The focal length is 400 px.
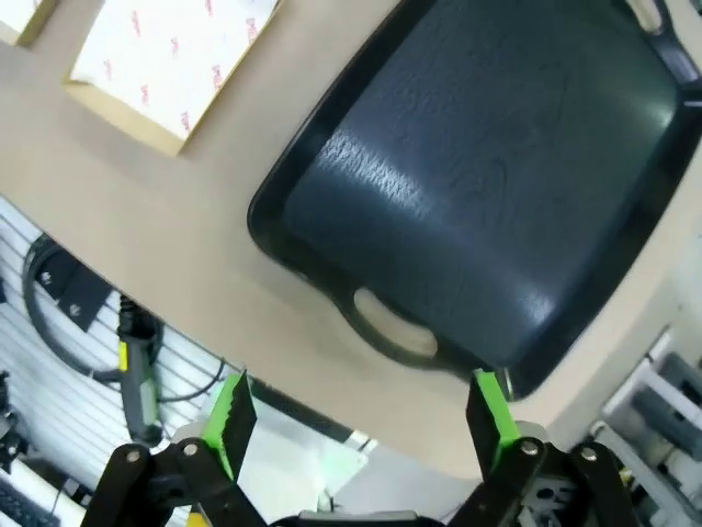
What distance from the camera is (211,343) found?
31.7cm

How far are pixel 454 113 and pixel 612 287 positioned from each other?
0.659 feet

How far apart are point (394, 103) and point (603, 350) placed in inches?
12.41

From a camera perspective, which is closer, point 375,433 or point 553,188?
point 553,188

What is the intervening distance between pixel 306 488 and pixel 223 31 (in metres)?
0.488

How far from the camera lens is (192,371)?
46.1cm

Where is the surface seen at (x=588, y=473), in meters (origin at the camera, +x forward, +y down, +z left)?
(0.075, 0.048, -0.056)

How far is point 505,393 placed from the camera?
32.8 cm

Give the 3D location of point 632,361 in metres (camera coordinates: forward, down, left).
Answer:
(1.378, 0.378, -1.171)

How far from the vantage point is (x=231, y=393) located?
119mm

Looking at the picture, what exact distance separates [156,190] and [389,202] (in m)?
0.181

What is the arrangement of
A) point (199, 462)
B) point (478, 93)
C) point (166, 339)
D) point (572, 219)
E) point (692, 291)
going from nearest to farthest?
point (199, 462), point (478, 93), point (572, 219), point (166, 339), point (692, 291)

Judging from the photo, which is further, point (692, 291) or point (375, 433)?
point (692, 291)

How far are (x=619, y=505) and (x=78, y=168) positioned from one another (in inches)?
14.87

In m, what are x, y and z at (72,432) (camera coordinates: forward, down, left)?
(0.504, 0.264, 0.469)

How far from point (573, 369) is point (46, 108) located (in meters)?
0.551

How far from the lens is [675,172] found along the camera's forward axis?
278mm

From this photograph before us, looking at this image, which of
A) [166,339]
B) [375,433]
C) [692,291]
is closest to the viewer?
[375,433]

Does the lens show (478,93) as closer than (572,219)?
Yes

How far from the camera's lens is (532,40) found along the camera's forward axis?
0.849 feet

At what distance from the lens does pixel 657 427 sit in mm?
1308

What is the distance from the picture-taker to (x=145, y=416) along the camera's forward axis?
1.488 feet

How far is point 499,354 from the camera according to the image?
335 millimetres
